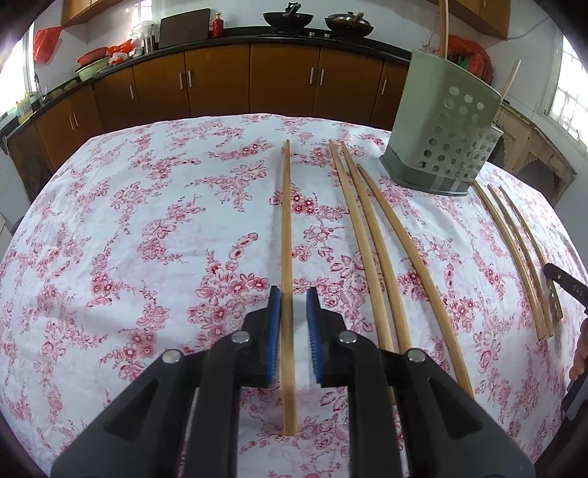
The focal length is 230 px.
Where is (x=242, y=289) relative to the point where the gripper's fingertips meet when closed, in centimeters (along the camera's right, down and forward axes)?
(-3.1, -0.5, 0.2)

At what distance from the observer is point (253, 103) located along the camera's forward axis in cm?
115.1

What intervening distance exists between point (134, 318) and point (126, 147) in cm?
26.2

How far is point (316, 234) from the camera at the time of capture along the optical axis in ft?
0.539

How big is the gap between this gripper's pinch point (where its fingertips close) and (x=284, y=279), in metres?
0.014

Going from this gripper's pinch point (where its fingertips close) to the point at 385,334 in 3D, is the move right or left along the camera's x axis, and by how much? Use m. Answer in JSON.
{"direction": "right", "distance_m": 0.055}

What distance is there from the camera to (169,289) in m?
0.125

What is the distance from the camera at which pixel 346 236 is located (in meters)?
0.166

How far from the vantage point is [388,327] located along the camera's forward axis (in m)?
0.122

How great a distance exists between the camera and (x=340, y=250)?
0.157 metres

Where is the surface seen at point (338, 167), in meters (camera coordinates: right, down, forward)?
(0.047, -0.076, 0.223)

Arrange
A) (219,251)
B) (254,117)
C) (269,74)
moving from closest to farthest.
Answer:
(219,251) → (254,117) → (269,74)

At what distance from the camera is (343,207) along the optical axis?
7.32 inches

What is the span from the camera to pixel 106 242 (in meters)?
0.140

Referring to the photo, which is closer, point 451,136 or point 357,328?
point 357,328

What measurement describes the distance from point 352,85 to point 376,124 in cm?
31.8

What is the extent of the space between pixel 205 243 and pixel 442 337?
17.8 cm

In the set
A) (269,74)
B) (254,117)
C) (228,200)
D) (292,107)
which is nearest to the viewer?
(228,200)

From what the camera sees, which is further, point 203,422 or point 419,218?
point 419,218

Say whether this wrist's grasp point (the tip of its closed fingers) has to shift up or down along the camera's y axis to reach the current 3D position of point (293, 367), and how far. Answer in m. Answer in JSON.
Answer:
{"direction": "down", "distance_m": 0.032}

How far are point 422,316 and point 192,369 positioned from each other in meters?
0.138

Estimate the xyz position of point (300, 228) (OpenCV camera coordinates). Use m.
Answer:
(0.006, -0.008, 0.167)

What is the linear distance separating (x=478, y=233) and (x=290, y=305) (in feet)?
0.725

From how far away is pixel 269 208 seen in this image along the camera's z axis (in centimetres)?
17.6

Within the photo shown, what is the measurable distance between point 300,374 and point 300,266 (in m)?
0.069

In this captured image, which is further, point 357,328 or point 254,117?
point 254,117

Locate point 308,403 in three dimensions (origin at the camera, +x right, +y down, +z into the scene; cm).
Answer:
(0.8, 8.4, 9.3)
